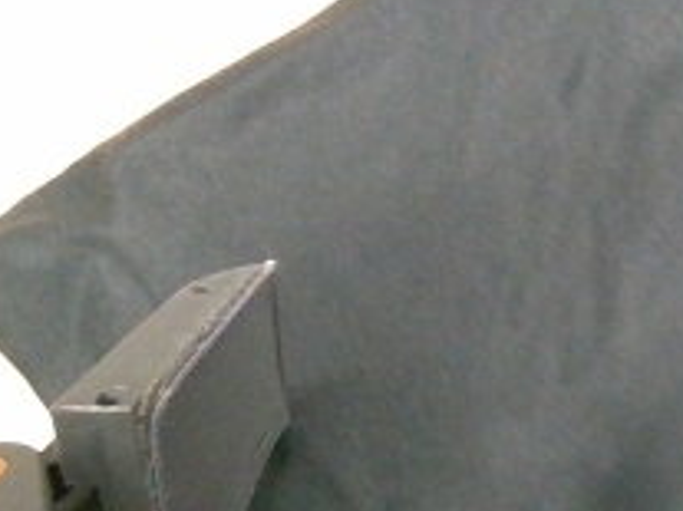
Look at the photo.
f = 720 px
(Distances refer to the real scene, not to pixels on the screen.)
I'd like to know the distance between the spot at (x=384, y=166) and the spot at (x=595, y=47). Answer: 6.8 cm
I'd like to know the distance between the spot at (x=430, y=202) and the spot at (x=67, y=482). Answer: 10.6 cm
I'd like to know the distance between the spot at (x=671, y=206) and the spot at (x=364, y=417). Answer: 8.5 cm
